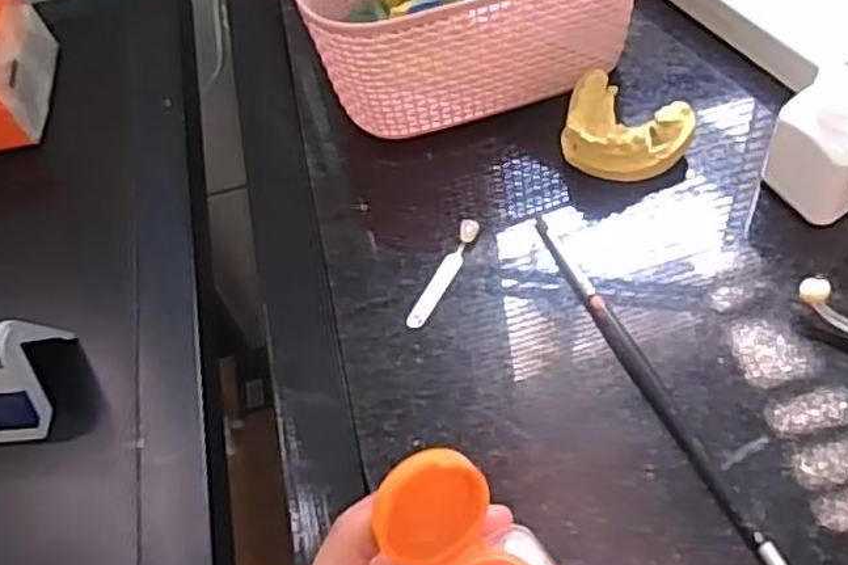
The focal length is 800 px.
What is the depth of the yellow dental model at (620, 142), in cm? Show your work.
Edges: (566, 109), (686, 154)
True span ≈ 6.2 cm
Span in the image = √((686 - 566)² + (154 - 109)²) = 128 px
Distance from the camera = focal length · true span / span in the image = 800 · 6.2 / 128 = 38.8 cm
